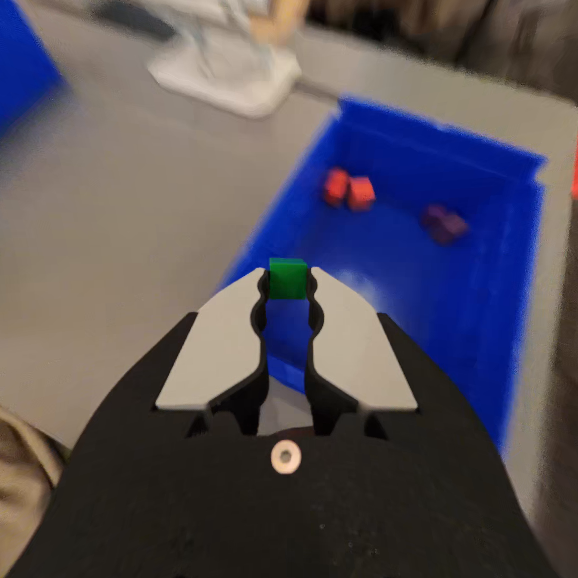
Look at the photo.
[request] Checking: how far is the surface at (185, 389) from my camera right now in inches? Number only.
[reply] 2.6
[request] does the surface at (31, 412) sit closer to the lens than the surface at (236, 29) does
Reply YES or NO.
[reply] YES
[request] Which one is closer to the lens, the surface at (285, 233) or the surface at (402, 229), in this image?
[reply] surface at (285, 233)
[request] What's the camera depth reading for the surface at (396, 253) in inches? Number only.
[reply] 12.1
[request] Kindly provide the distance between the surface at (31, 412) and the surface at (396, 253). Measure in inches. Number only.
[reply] 16.9
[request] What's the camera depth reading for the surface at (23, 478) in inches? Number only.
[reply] 11.7
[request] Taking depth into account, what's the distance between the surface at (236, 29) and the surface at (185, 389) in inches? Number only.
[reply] 15.3
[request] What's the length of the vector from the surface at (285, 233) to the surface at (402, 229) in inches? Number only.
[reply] 6.6
